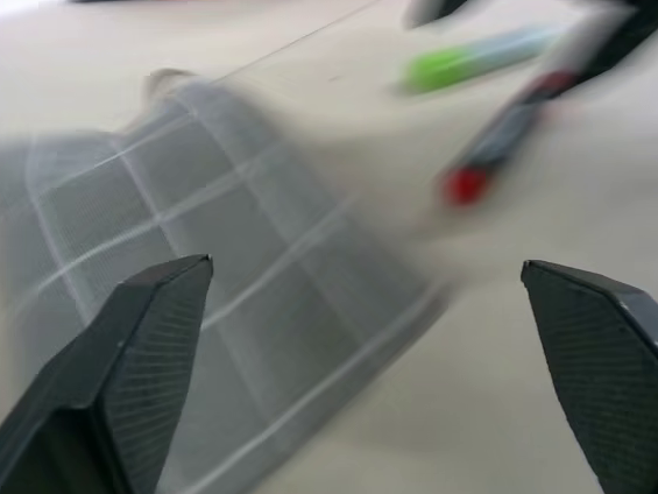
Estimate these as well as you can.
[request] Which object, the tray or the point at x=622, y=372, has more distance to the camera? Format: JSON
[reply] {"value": null}
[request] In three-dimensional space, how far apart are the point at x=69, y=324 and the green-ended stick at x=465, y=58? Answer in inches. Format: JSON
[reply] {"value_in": 10.5}
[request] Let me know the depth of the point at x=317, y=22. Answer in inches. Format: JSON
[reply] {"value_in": 15.8}
